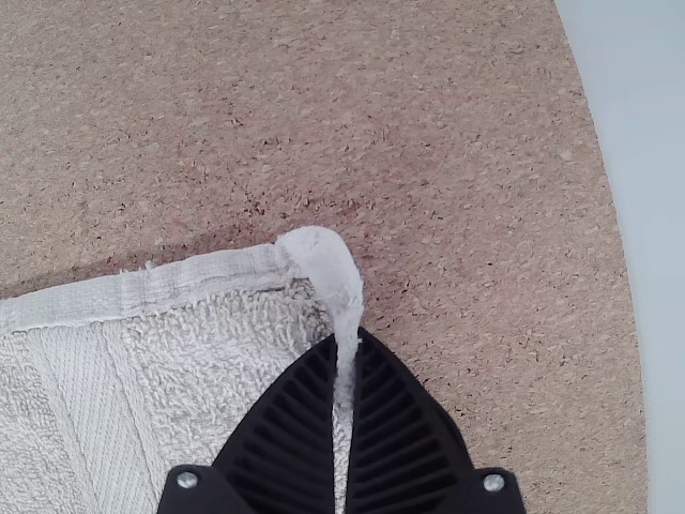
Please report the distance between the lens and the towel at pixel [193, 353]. 0.131 m
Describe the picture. A black two-fingered gripper pinches the edge of a whitish towel near its corner, on a speckled brown surface with a pale area at the right.
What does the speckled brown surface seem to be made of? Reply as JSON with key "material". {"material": "cork"}
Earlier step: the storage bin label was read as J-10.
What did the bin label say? J-10
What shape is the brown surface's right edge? Gently curved
